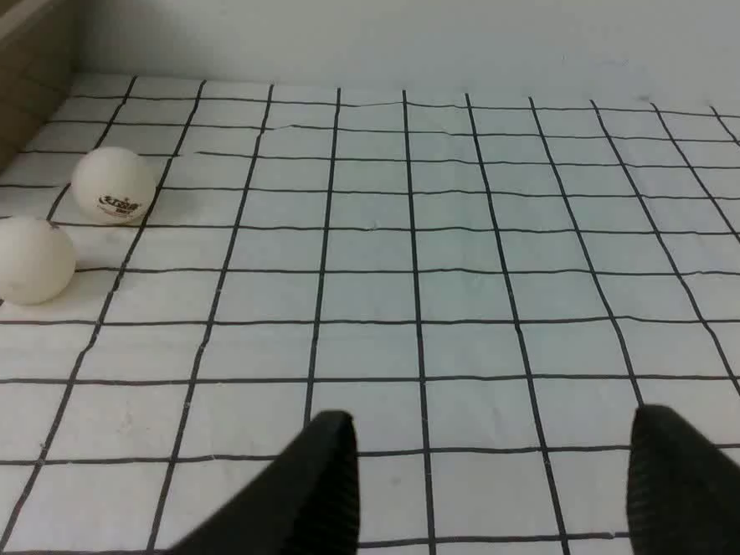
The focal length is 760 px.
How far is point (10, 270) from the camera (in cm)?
33.6
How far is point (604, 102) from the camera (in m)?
0.595
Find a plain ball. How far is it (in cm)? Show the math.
Pixel: (24, 254)
Edges: (3, 298), (47, 221)
Apparent span = sqrt((47 - 3)^2 + (298 - 221)^2) = 89 px
Real span: about 3.9 cm
Distance = focal length * real span / apparent span = 760 * 3.9 / 89 = 33.3 cm
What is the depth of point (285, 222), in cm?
42.8
